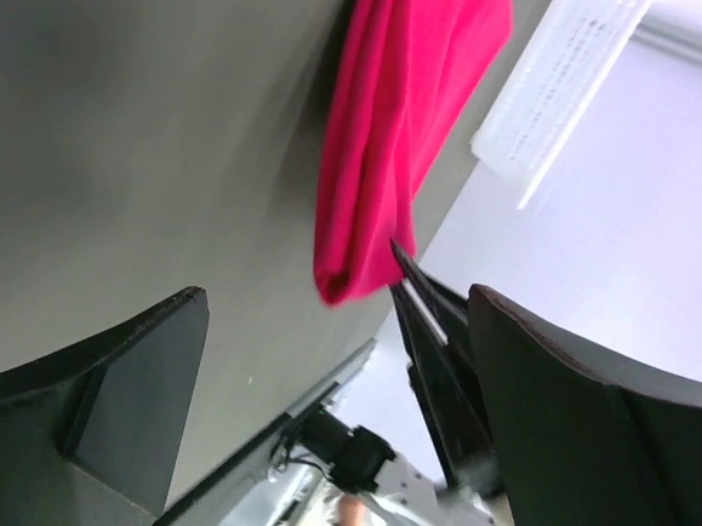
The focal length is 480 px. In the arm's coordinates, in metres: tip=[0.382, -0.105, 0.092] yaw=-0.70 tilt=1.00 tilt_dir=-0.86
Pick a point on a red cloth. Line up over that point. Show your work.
Red cloth: at (432, 13)
Spot straight below the gripper: (166, 195)
Gap right in the image ≈ 0.156 m
Gap up in the image ≈ -0.004 m
Image right, in the arm's axes = (cos(yaw), sin(yaw)) = (cos(-0.70), sin(-0.70)) = (0.765, -0.644)
Image up, in the arm's axes = (-sin(yaw), cos(yaw)) = (0.644, 0.765)
Move = gap right × image right + gap up × image up = 0.156 × (0.765, -0.644) + (-0.004) × (0.644, 0.765) = (0.117, -0.104) m
Goal = tip + move = (0.382, -0.105) + (0.117, -0.104) = (0.499, -0.209) m
Distance to move = √(0.117² + (-0.104)²) = 0.157 m
Lined up before the move (within 0.02 m)? 0.157 ≥ 0.02, so no
